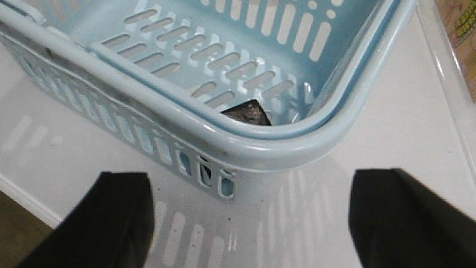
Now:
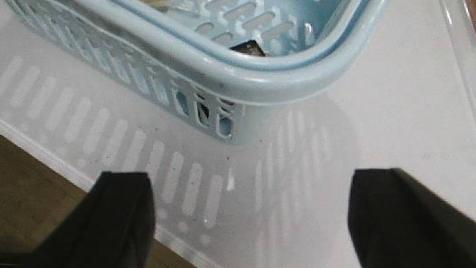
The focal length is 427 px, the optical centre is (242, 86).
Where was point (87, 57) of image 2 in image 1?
[94, 117]
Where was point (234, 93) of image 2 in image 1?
[235, 161]
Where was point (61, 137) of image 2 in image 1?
[64, 196]
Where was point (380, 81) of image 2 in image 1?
[379, 139]
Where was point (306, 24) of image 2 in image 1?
[305, 83]
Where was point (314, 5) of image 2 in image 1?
[313, 65]
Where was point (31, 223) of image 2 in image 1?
out of view
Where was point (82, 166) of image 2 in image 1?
hidden
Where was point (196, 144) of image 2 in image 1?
[198, 203]
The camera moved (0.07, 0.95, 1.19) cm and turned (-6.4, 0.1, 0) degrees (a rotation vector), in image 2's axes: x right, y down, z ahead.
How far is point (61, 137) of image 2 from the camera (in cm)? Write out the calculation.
Match in image 1: (64, 196)
Lens distortion: small
Without the rotation = (64, 196) rotated by (6.4, -0.1, 0) degrees = (67, 146)
Disparity in y = 146 − 137 = 9 px, too small to triangulate
Depth by eye ≈ 36.2 cm
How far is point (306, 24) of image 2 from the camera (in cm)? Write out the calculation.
Match in image 1: (305, 83)
Lens distortion: small
Without the rotation = (305, 83) rotated by (6.4, -0.1, 0) degrees = (305, 35)
Disparity in y = 35 − 24 = 11 px
Pixels from centre = 35 − 86 = -51 px
Depth = (focal length × move down − pixels from centre × move ahead) / disparity = (427 × 0.95 − (-51) × 1.19) / 11 = (405.65 − (-60.69)) / 11 = 466.34 / 11 = 42.4 cm
